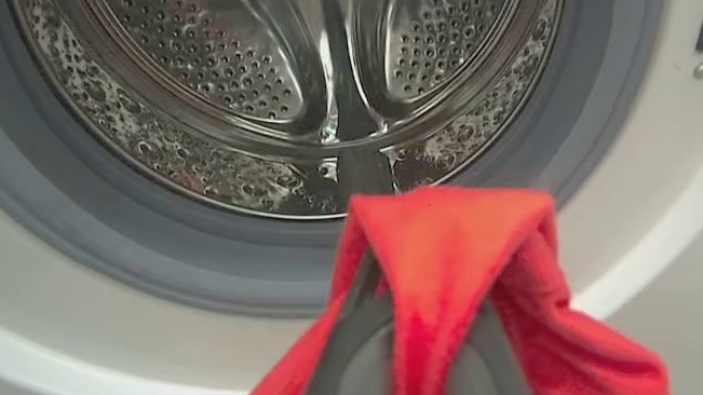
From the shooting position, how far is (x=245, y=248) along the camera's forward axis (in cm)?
32.5

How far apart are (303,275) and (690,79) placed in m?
0.24

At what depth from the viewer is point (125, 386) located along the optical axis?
1.117 feet

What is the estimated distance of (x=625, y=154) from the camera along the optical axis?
0.906ft

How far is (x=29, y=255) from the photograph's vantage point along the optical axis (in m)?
0.30

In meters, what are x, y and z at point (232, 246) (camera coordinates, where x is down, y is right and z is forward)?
(0.029, -0.069, 0.323)

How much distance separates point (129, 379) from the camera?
0.34 metres

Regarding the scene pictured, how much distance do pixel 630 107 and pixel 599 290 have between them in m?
0.12

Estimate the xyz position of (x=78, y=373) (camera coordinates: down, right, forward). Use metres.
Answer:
(0.103, -0.158, 0.332)

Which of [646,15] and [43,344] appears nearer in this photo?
[646,15]

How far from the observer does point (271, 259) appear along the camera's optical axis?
32.3 cm

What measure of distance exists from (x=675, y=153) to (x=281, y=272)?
0.774 feet

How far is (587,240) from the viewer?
300 millimetres

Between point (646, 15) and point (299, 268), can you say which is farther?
point (299, 268)

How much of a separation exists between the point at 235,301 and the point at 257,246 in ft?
0.12

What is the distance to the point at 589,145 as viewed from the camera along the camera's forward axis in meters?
0.27

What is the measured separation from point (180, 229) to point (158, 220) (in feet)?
0.04

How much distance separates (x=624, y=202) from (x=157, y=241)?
0.26 m

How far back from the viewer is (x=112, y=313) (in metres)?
0.32

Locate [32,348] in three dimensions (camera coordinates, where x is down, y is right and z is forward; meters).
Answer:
(0.085, -0.180, 0.324)
